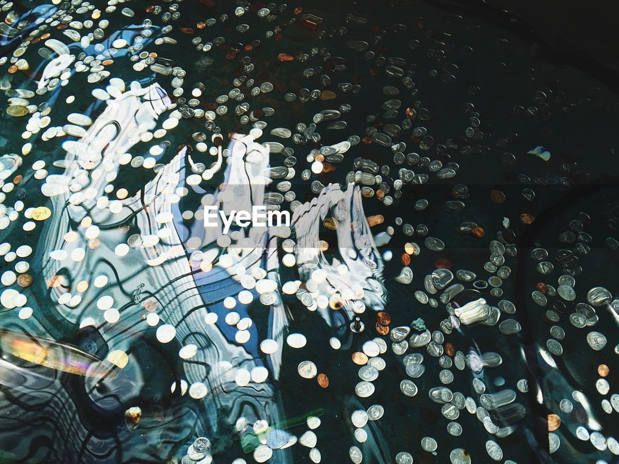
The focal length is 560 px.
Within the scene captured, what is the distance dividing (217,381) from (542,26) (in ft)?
2.02

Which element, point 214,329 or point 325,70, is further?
point 325,70

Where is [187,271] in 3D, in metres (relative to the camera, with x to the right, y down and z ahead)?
(-0.14, 0.05, 0.65)

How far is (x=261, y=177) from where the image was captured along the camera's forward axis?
0.71 m

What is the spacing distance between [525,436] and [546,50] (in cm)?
50

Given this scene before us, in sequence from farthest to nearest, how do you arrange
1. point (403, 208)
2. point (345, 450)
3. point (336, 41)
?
point (336, 41)
point (403, 208)
point (345, 450)

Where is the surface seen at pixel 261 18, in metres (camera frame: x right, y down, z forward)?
(-0.07, -0.32, 0.83)

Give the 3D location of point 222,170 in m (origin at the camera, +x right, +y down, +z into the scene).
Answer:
(-0.11, -0.08, 0.71)

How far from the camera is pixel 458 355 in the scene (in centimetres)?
60

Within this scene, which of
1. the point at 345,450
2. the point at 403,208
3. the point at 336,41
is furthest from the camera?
the point at 336,41

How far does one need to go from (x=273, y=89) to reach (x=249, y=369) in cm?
38

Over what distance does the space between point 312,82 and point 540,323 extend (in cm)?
42

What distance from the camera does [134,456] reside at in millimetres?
556

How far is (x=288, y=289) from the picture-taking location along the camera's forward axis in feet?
2.09

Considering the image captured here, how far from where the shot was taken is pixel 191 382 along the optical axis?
0.59 m

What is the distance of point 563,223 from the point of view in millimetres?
669

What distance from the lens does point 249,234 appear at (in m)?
0.67

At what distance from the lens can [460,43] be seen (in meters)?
0.79

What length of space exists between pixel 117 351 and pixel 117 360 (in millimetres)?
10

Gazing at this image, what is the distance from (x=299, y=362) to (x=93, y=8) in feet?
2.11

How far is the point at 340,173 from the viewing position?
2.31 feet

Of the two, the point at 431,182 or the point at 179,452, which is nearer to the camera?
the point at 179,452
